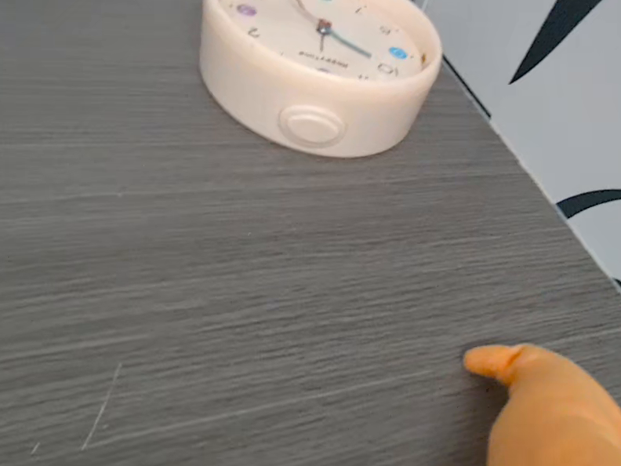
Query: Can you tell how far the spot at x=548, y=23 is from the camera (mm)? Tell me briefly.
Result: Depth: 363 mm.
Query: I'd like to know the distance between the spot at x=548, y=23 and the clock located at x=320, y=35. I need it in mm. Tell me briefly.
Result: approx 176 mm
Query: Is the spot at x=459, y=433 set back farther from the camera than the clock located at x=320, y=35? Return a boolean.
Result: false
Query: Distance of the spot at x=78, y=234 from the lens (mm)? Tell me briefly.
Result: About 195 mm.
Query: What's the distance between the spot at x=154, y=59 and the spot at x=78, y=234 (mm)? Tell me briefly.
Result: Approximately 128 mm.
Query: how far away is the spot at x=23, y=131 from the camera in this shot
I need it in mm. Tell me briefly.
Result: Roughly 226 mm.
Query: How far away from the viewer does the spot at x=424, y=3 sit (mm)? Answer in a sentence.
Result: It's roughly 463 mm from the lens.
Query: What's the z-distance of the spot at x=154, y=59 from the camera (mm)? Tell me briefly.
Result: Around 290 mm.
